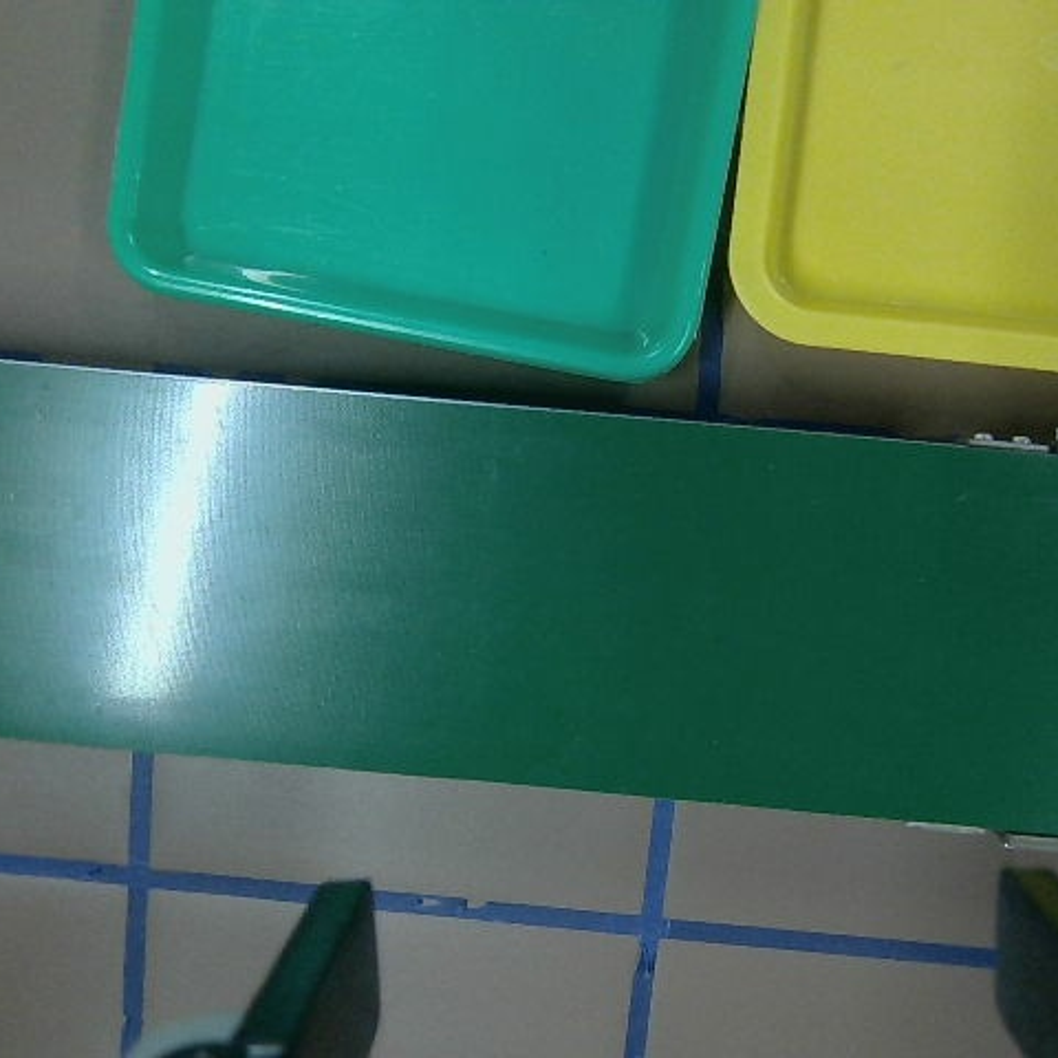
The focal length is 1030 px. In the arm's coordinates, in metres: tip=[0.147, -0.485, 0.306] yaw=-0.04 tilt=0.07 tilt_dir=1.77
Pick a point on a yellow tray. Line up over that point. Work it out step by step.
Yellow tray: at (1052, 186)
Where the gripper would land: (647, 649)
Offset right in the image ≈ 0.180 m
Offset up in the image ≈ 0.189 m
Image right, in the arm's axes = (cos(yaw), sin(yaw)) = (cos(-0.04), sin(-0.04)) = (0.999, -0.040)
Image up, in the arm's axes = (-sin(yaw), cos(yaw)) = (0.040, 0.999)
Move = offset right × image right + offset up × image up = 0.180 × (0.999, -0.040) + 0.189 × (0.040, 0.999) = (0.187, 0.182) m
Target = tip + move = (0.147, -0.485) + (0.187, 0.182) = (0.334, -0.303) m
Distance to move = √(0.187² + 0.182²) = 0.261 m
Lined up before moving (within 0.02 m)? 0.261 ≥ 0.02, so no
